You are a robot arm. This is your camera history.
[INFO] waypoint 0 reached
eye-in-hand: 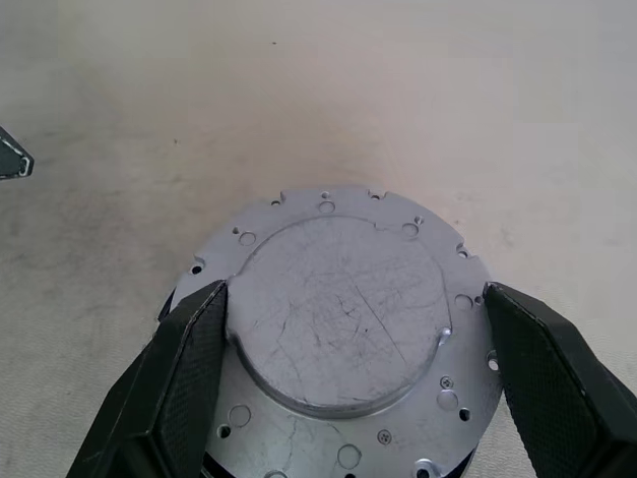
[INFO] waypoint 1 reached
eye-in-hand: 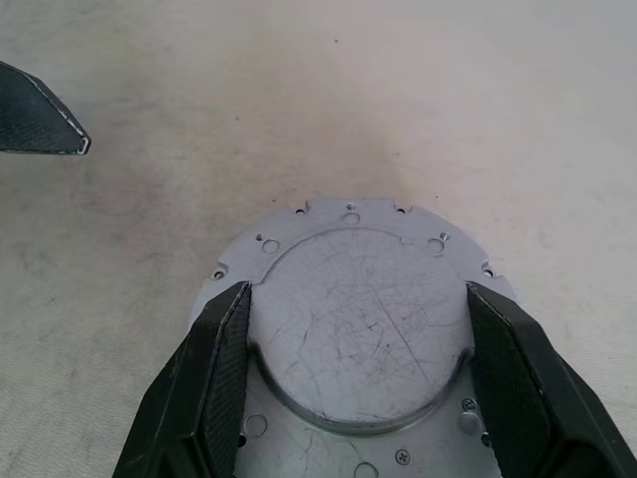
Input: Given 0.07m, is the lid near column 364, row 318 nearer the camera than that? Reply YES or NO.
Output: NO
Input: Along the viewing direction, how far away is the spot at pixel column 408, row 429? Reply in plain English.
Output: Depth: 0.085m.
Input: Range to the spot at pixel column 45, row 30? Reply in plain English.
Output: Looks like 0.219m.
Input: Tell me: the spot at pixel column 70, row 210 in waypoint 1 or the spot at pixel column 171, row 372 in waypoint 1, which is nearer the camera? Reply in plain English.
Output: Pretty sure it's the spot at pixel column 171, row 372 in waypoint 1.
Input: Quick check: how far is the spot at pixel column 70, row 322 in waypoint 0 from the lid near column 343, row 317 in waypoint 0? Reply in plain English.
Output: Just about 0.093m.
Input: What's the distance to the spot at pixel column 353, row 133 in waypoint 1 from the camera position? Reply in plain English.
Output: Looks like 0.179m.
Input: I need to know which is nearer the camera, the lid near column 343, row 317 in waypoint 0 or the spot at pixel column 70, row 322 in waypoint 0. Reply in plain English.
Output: That would be the lid near column 343, row 317 in waypoint 0.
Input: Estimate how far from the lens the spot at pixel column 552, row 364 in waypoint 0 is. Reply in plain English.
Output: The spot at pixel column 552, row 364 in waypoint 0 sits about 0.070m away.
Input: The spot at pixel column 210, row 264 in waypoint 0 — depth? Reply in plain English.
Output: It's about 0.107m away.
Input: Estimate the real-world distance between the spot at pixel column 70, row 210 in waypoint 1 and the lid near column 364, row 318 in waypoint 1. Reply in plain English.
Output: Somewhere around 0.122m.
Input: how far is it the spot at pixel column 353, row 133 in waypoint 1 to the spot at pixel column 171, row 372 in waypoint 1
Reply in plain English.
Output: 0.135m or so.
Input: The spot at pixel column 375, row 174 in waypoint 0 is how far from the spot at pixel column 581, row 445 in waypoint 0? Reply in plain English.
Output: Looks like 0.117m.
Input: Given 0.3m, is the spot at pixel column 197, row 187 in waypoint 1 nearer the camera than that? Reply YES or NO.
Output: YES
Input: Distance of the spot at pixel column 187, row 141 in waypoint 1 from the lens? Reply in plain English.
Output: Somewhere near 0.172m.
